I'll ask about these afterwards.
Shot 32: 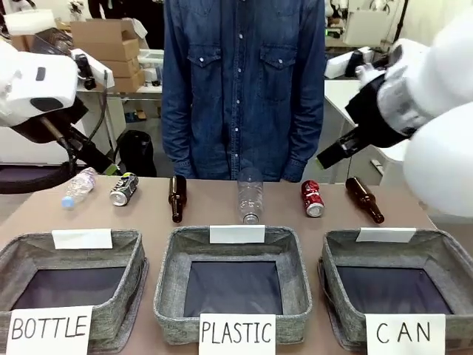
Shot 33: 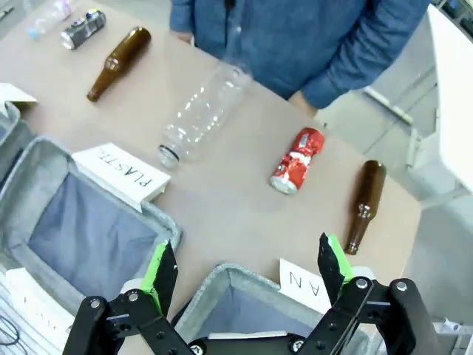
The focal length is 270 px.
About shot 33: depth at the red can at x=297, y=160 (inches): 18.1
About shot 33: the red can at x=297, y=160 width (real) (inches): 1.9
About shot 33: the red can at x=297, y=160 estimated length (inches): 5.3
